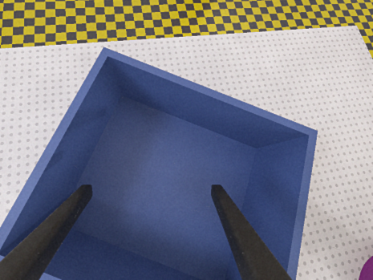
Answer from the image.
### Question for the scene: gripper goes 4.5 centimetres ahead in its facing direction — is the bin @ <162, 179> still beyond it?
yes

